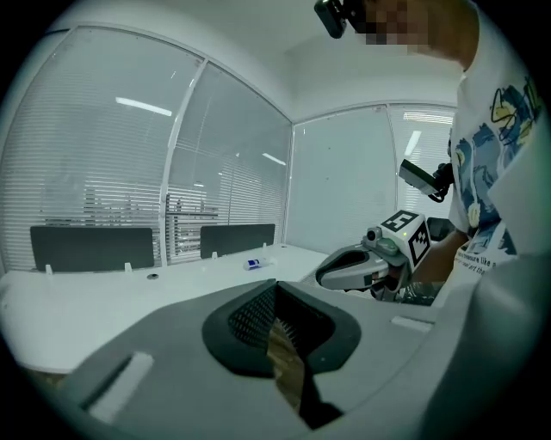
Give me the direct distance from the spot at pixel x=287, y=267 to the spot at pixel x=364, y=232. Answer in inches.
Around 30.4 inches, point to point.
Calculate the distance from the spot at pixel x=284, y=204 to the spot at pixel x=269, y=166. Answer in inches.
It's about 18.8 inches.
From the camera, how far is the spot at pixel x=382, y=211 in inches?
Maybe 37.6 inches.
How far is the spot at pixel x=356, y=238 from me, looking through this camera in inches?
I'd estimate 42.8 inches.
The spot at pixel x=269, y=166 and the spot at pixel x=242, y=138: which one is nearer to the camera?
That would be the spot at pixel x=242, y=138.
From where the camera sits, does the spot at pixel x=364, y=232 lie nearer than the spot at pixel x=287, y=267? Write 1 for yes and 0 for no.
0
